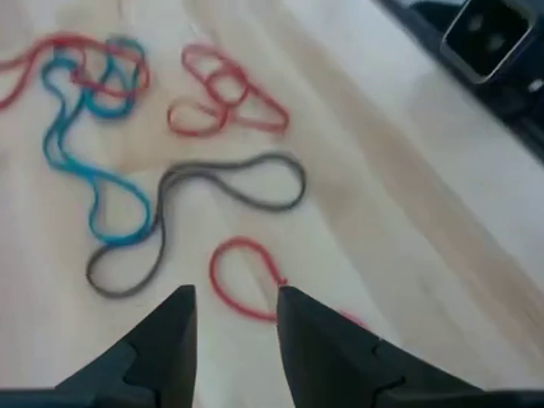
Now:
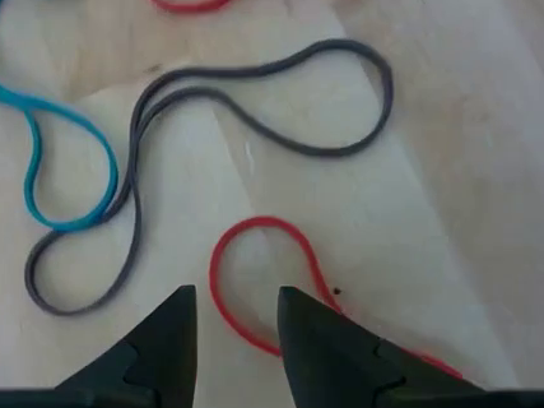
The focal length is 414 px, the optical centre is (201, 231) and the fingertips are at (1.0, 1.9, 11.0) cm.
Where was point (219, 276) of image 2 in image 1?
[215, 272]
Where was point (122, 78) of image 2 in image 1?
[151, 165]
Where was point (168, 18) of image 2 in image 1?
[178, 136]
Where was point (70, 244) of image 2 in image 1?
[117, 253]
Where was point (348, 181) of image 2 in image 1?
[287, 223]
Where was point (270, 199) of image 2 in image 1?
[243, 231]
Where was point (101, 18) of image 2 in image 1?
[136, 132]
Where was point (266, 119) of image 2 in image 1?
[238, 189]
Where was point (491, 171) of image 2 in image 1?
[361, 220]
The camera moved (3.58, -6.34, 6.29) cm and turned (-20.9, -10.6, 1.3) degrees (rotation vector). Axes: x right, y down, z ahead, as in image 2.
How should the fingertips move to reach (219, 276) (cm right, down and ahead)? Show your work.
In image 1: (215, 272)
Lens distortion: small
With the camera's turn undone = (215, 272) rotated by (20.9, 10.6, -1.3) degrees = (295, 116)
Parallax in y = 116 - 276 = -160 px
Pixels from centre = 116 - 231 = -115 px
Depth = (focal length × move down - pixels from centre × move ahead) / parallax = (414 × (-6.34) - (-115) × 6.29) / (-160) = (-2624.76 - (-723.35)) / (-160) = -1901.41 / (-160) = 11.9 cm
Right of the camera = (x - centre x) × depth / focal length = (219 - 201) × 11.9 / 414 = 0.5 cm
Down from the camera = (y - centre y) × depth / focal length = (276 - 231) × 11.9 / 414 = 1.3 cm
Offset = (right, down, depth) - fingertips = (0.5, 1.3, 11.9) - (1.0, 1.9, 11.0) = (-0.5, -0.6, 0.9) cm
Would the fingertips close on that exact spot? maybe
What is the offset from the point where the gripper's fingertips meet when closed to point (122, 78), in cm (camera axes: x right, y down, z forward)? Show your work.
In image 1: (151, 165)
Lens distortion: small
With the camera's turn undone = (151, 165) rotated by (20.9, 10.6, -1.3) degrees = (224, -7)
Parallax in x = 224 - 122 = 102 px
Pixels from centre = 224 - 201 = 23 px
Depth = (focal length × move right - pixels from centre × move ahead) / parallax = (414 × 3.58 - 23 × 6.29) / 102 = (1482.12 - 144.67) / 102 = 1337.45 / 102 = 13.1 cm
Right of the camera = (x - centre x) × depth / focal length = (122 - 201) × 13.1 / 414 = -2.5 cm
Down from the camera = (y - centre y) × depth / focal length = (78 - 231) × 13.1 / 414 = -4.8 cm
Offset = (right, down, depth) - fingertips = (-2.5, -4.8, 13.1) - (1.0, 1.9, 11.0) = (-3.5, -6.7, 2.1) cm
Would the fingertips close on that exact spot? no
